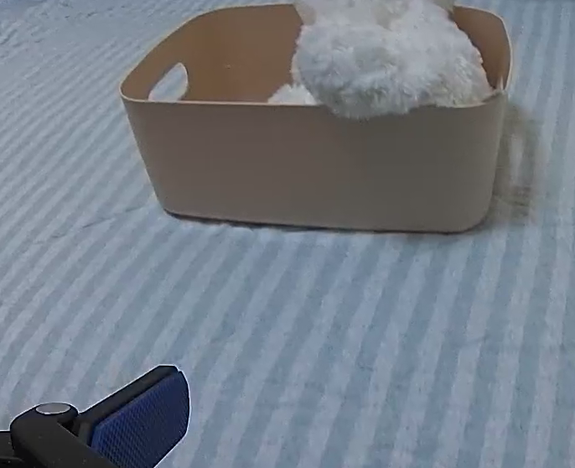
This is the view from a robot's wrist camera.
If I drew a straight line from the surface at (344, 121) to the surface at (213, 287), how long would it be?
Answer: 15.2 cm
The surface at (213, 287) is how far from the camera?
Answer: 45.5 cm
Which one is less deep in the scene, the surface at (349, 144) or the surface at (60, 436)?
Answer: the surface at (60, 436)
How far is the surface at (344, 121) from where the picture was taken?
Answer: 40.9 cm
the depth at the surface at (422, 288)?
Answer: 42.4 cm
